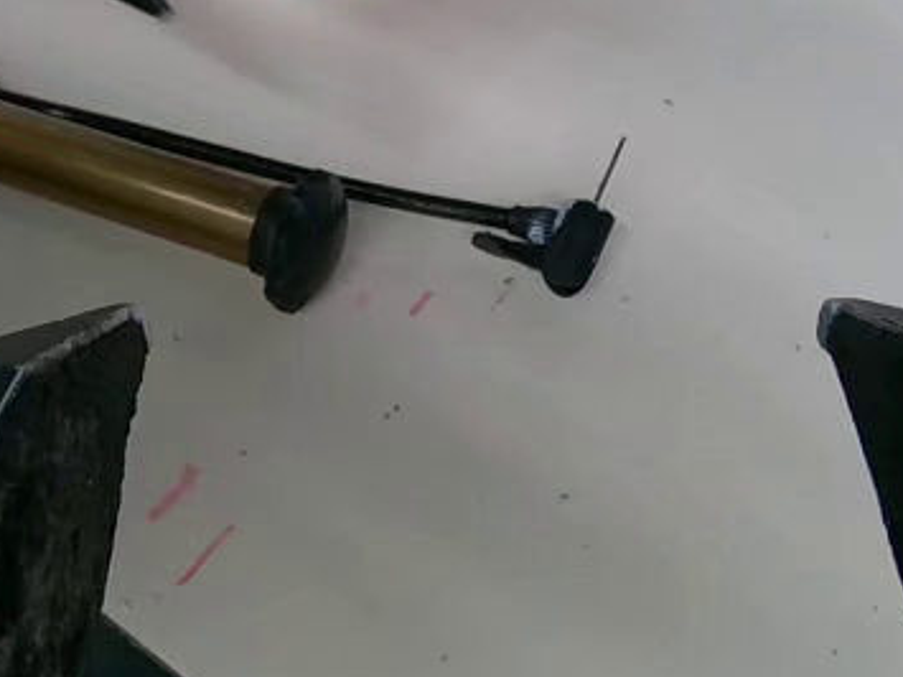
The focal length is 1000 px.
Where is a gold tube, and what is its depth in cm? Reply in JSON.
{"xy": [181, 202], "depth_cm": 30.7}
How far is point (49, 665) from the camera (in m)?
0.075
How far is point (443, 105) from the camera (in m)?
0.365
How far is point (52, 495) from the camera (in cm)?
7.7
